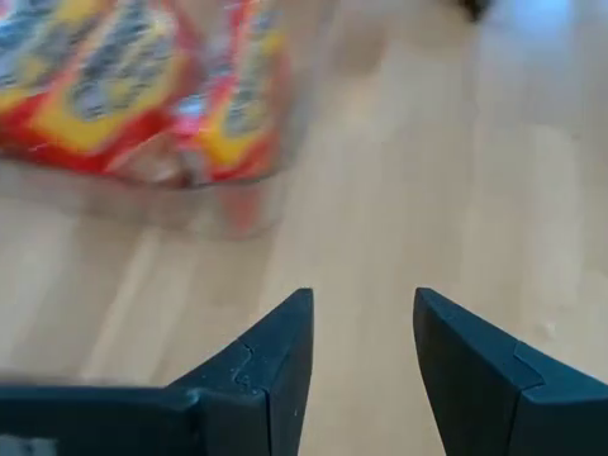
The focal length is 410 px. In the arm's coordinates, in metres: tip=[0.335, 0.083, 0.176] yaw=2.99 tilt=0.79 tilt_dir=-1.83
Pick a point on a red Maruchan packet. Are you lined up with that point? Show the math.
Red Maruchan packet: pixel (94, 126)
Going straight down, the gripper lands at: (311, 375)
Gap right in the picture ≈ -0.134 m
Gap up in the picture ≈ 0.124 m
Picture right, in the arm's axes = (cos(yaw), sin(yaw)) = (cos(2.99), sin(2.99)) = (-0.989, 0.151)
Picture up, in the arm's axes = (-sin(yaw), cos(yaw)) = (-0.151, -0.989)
Move = gap right * picture right + gap up * picture up = -0.134 * (-0.989, 0.151) + 0.124 * (-0.151, -0.989) = (0.114, -0.143) m
New position = tip + move = (0.335, 0.083) + (0.114, -0.143) = (0.449, -0.060) m
Distance to move = sqrt(0.114^2 + (-0.143)^2) = 0.183 m
Lined up (within 0.02 m)? 0.183 >= 0.02, so no
